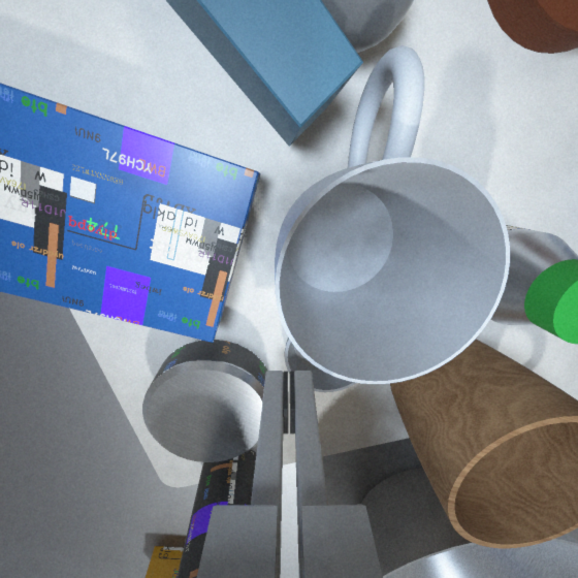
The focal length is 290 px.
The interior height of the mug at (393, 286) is 86 mm.
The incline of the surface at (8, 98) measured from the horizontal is 0 degrees.
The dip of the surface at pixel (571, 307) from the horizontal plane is 0 degrees.
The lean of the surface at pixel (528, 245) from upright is 26 degrees.
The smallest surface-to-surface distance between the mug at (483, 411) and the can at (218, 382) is 90 mm.
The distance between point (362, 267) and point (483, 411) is 102 mm.
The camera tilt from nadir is 21 degrees.
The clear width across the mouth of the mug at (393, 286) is 83 mm.
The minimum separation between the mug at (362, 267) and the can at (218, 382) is 59 mm.
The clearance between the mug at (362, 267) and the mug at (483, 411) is 52 mm.
